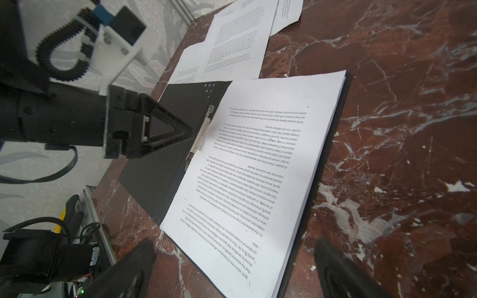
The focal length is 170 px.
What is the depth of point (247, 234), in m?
0.212
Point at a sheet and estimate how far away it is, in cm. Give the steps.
Pixel: (234, 214)
Edges: (212, 281), (275, 78)
Size in the image = sqrt((275 - 212)^2 + (281 - 78)^2) = 213 px
Real size ≈ 29.9 cm
Distance from the camera = focal length * real size / size in the image = 170 * 29.9 / 213 = 23.9 cm
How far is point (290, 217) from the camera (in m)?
0.193
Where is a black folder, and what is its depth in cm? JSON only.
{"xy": [151, 176], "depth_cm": 38.3}
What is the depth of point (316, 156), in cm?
20.2
